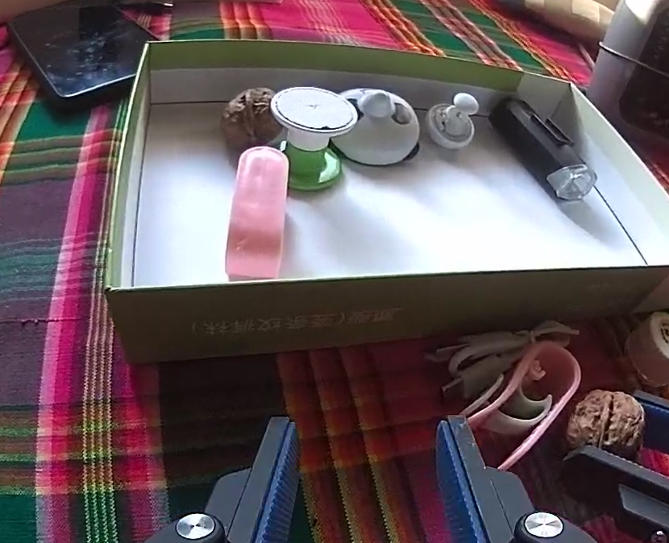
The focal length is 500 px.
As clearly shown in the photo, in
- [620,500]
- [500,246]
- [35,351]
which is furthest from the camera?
[500,246]

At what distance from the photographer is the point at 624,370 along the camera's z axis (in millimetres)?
173

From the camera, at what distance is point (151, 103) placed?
224mm

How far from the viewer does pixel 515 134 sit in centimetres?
24.9

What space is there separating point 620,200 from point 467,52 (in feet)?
0.61

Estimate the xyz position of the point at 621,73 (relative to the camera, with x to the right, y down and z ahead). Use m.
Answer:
(0.194, -0.140, 0.281)

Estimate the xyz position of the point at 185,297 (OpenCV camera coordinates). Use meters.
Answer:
(-0.037, 0.006, 0.120)

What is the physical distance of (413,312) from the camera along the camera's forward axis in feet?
0.49

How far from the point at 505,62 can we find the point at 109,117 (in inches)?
11.83

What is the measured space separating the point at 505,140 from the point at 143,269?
0.664 ft

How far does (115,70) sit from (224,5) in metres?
0.14

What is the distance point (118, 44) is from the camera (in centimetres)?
25.2

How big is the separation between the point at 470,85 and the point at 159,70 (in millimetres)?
164

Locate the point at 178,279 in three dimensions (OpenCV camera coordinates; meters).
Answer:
(-0.053, 0.002, 0.162)

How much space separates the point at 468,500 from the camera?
0.08 m

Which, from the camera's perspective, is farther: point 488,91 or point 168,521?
point 488,91

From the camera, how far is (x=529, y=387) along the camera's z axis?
0.488 ft

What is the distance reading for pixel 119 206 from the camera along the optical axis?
138 mm

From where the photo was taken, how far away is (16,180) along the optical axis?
18.2 cm

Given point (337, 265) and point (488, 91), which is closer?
point (337, 265)

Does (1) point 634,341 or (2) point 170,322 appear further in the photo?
(1) point 634,341

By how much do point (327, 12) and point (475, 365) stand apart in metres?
0.32

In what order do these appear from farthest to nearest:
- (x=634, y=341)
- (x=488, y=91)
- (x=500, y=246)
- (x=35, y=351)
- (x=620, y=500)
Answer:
(x=488, y=91), (x=500, y=246), (x=634, y=341), (x=35, y=351), (x=620, y=500)
